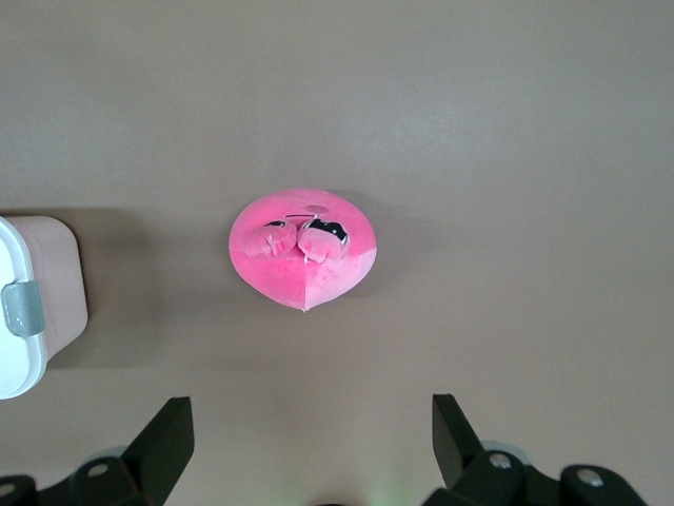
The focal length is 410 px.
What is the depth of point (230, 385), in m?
0.653
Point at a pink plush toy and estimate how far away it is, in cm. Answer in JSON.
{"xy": [302, 245], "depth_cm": 43.0}
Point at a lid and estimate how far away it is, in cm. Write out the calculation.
Position in the image: (22, 320)
Edge pixels: (23, 240), (23, 392)
Apparent size = 392 - 240 = 152 px
True size ≈ 19.0 cm
Depth = focal length * true size / apparent size = 410 * 19.0 / 152 = 51.2 cm
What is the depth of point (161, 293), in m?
0.624
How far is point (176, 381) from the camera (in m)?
0.653
